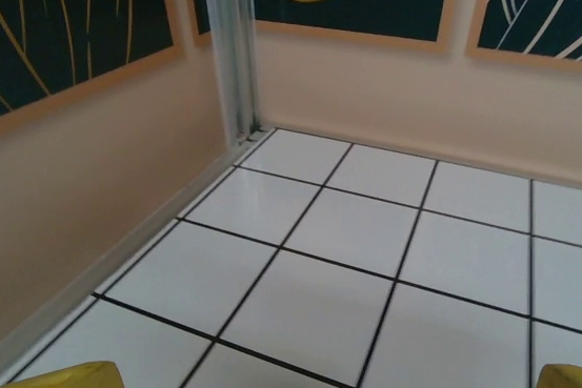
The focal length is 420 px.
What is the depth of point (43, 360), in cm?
26.6
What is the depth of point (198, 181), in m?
0.448
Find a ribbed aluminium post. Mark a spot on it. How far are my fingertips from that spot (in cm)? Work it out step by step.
Where the fingertips would meet: pixel (329, 384), depth: about 9.4 cm
Ribbed aluminium post: pixel (236, 57), depth: about 51.0 cm
Ahead = object depth - fingertip depth = 51.0 - 9.4 = 41.6 cm
Right of the fingertips: about -10.8 cm
Down from the fingertips: about -25.0 cm
Straight-line distance = sqrt(ahead^2 + right^2 + down^2) = sqrt(41.6^2 + (-10.8)^2 + (-25.0)^2) = 49.7 cm
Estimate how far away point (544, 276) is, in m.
0.331
